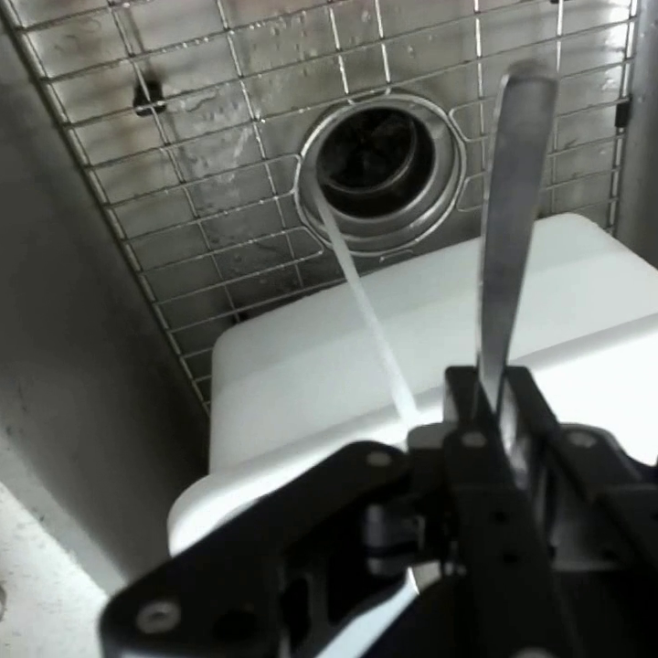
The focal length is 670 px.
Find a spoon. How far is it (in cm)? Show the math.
Pixel: (513, 210)
Edge pixels: (483, 232), (530, 239)
Apparent size = √((530 - 483)² + (239 - 232)²) = 48 px
Actual size ≈ 1.1 cm
Depth = focal length · actual size / apparent size = 670 · 1.1 / 48 = 15.4 cm
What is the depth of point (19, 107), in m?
0.358
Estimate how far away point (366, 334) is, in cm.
42.7
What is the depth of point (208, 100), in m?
0.399
